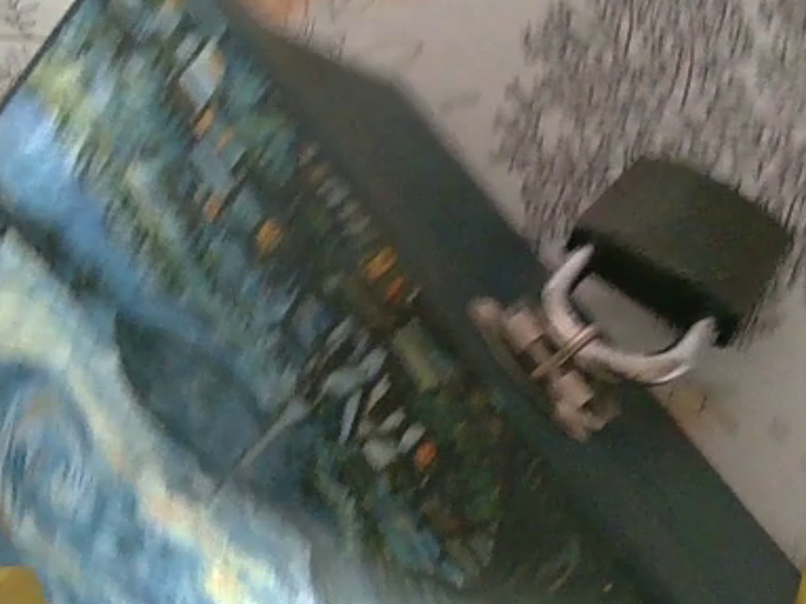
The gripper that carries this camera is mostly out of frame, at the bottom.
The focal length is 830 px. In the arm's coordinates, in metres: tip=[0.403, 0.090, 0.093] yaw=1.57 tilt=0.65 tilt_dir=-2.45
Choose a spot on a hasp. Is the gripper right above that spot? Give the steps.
Hasp: at (543, 354)
Where the gripper would land: (438, 589)
Gap right in the picture ≈ 0.008 m
Gap up in the picture ≈ 0.027 m
Picture right, in the arm's axes = (cos(yaw), sin(yaw)) = (cos(1.57), sin(1.57)) = (0.001, 1.000)
Picture up, in the arm's axes = (-sin(yaw), cos(yaw)) = (-1.000, 0.001)
Move = gap right × picture right + gap up × picture up = 0.008 × (0.001, 1.000) + 0.027 × (-1.000, 0.001) = (-0.027, 0.008) m
Target = tip + move = (0.403, 0.090) + (-0.027, 0.008) = (0.376, 0.098) m
Distance to move = √((-0.027)² + 0.008²) = 0.028 m
Lined up (within 0.02 m)? 0.028 ≥ 0.02, so no
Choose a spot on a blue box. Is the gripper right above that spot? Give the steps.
Blue box: at (152, 373)
Where the gripper would land: (438, 589)
Gap right in the picture ≈ -0.045 m
Gap up in the picture ≈ 0.025 m
Picture right, in the arm's axes = (cos(yaw), sin(yaw)) = (cos(1.57), sin(1.57)) = (0.001, 1.000)
Picture up, in the arm's axes = (-sin(yaw), cos(yaw)) = (-1.000, 0.001)
Move = gap right × picture right + gap up × picture up = -0.045 × (0.001, 1.000) + 0.025 × (-1.000, 0.001) = (-0.025, -0.045) m
Target = tip + move = (0.403, 0.090) + (-0.025, -0.045) = (0.378, 0.045) m
Distance to move = √((-0.025)² + (-0.045)²) = 0.051 m
Lined up (within 0.02 m)? 0.051 ≥ 0.02, so no
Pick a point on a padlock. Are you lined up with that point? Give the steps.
Padlock: at (687, 243)
Where the gripper would land: (438, 589)
Gap right in the picture ≈ 0.023 m
Gap up in the picture ≈ 0.045 m
Picture right, in the arm's axes = (cos(yaw), sin(yaw)) = (cos(1.57), sin(1.57)) = (0.001, 1.000)
Picture up, in the arm's axes = (-sin(yaw), cos(yaw)) = (-1.000, 0.001)
Move = gap right × picture right + gap up × picture up = 0.023 × (0.001, 1.000) + 0.045 × (-1.000, 0.001) = (-0.045, 0.023) m
Target = tip + move = (0.403, 0.090) + (-0.045, 0.023) = (0.358, 0.113) m
Distance to move = √((-0.045)² + 0.023²) = 0.051 m
Lined up (within 0.02 m)? 0.051 ≥ 0.02, so no
